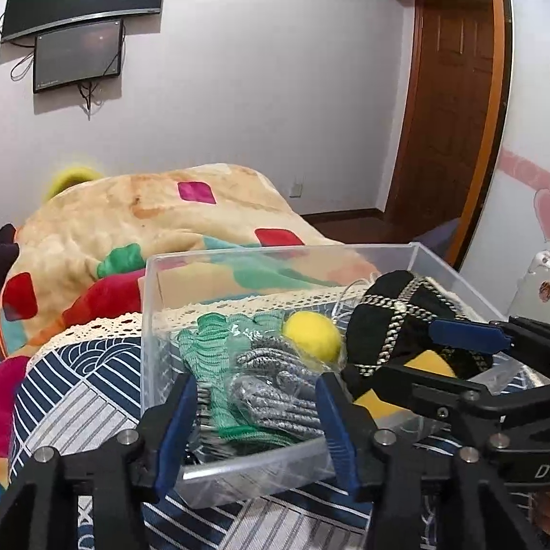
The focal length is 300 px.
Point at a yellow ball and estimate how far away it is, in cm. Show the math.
Position in the image: (314, 332)
Edges: (286, 320), (340, 347)
Span in pixels = sqrt((340 - 286)^2 + (347 - 320)^2) = 60 px
Real span ≈ 4.3 cm
Distance = focal length * real span / span in pixels = 300 * 4.3 / 60 = 21.5 cm
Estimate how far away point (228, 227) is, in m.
0.559
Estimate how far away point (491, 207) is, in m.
0.933
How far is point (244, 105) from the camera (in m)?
1.283
